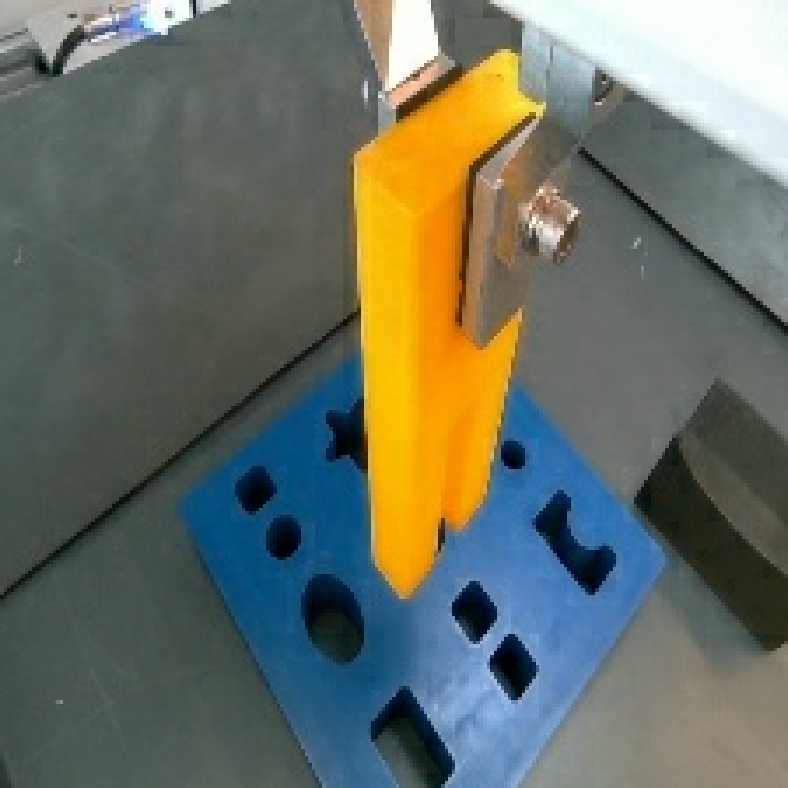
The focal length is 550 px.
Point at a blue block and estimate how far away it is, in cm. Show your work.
Location: (450, 695)
Opposite edges: (282, 705), (579, 460)
Size in pixels = sqrt((579 - 282)**2 + (705 - 460)**2) = 385 px
Actual size ~ 22.6 cm
Distance = focal length * actual size / size in pixels = 550 * 22.6 / 385 = 32.3 cm
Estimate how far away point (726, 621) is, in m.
0.394
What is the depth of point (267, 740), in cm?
33.9
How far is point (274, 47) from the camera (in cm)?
41.6
